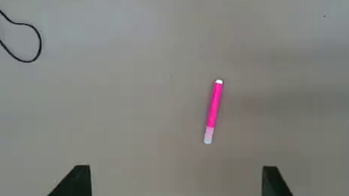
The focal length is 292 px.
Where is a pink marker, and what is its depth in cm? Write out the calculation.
Location: (213, 112)
Endpoints: (207, 144), (219, 79)
Size in pixels = √((219 - 207)² + (144 - 79)²) = 66 px
Real size ≈ 13.6 cm
Depth = focal length · real size / size in pixels = 292 · 13.6 / 66 = 60.2 cm
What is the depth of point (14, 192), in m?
0.614
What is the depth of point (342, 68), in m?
0.581
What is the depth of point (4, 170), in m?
0.607
